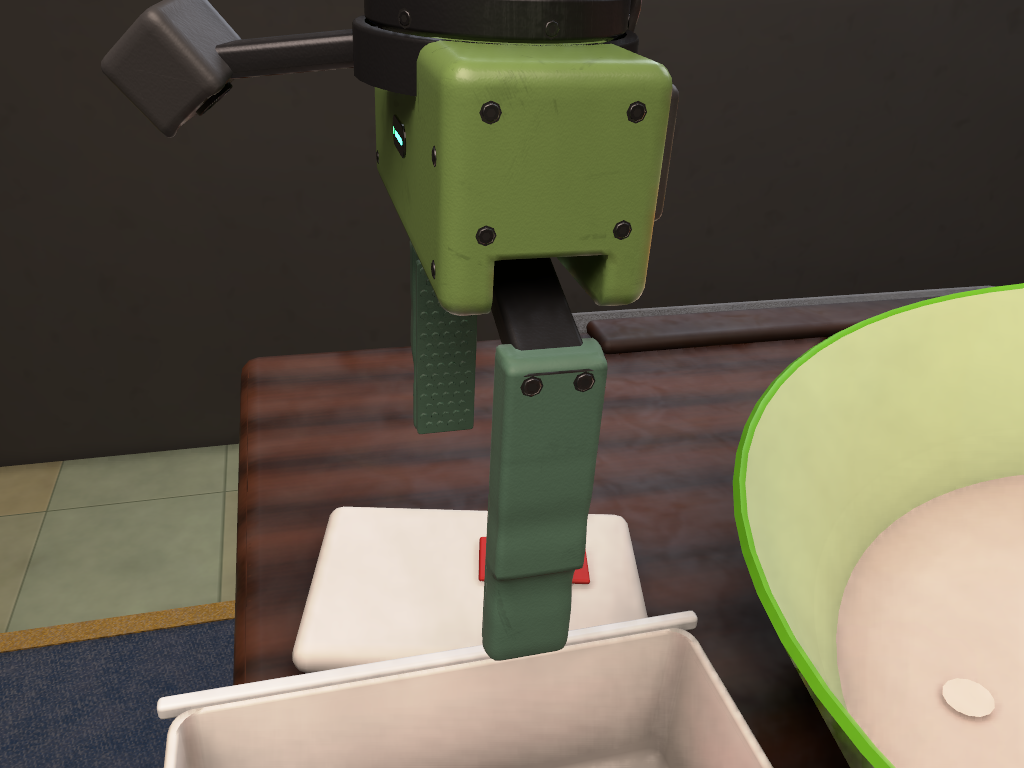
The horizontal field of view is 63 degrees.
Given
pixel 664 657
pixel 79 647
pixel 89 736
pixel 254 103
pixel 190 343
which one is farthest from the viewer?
pixel 190 343

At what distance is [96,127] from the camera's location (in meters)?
1.442

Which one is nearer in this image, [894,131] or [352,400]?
[352,400]

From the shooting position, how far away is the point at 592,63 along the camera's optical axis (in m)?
0.163

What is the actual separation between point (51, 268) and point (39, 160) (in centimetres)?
19.8

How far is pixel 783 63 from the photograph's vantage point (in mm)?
1712

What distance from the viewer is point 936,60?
1.799 m

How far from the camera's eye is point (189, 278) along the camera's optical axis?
1610 millimetres

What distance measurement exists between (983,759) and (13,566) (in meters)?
1.532

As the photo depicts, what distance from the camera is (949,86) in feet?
6.031

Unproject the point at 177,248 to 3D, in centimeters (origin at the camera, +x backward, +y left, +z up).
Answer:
(-157.7, 63.0, 25.5)

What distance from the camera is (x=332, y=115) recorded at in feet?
5.030

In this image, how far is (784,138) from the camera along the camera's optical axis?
5.890 feet

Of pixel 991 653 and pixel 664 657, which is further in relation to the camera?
pixel 991 653

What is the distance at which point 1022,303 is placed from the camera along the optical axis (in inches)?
20.51

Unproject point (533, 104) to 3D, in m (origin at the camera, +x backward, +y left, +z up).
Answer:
(-0.161, -0.004, 0.054)

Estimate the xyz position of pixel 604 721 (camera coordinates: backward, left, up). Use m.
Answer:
(-0.356, -0.039, -0.143)

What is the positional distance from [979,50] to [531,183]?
204.7 centimetres

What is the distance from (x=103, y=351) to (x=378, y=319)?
0.536m

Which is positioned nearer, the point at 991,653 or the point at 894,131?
the point at 991,653

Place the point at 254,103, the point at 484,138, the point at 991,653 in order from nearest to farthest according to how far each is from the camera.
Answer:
the point at 484,138 → the point at 991,653 → the point at 254,103

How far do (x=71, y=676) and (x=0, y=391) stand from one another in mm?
659

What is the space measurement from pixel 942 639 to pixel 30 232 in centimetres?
157.3
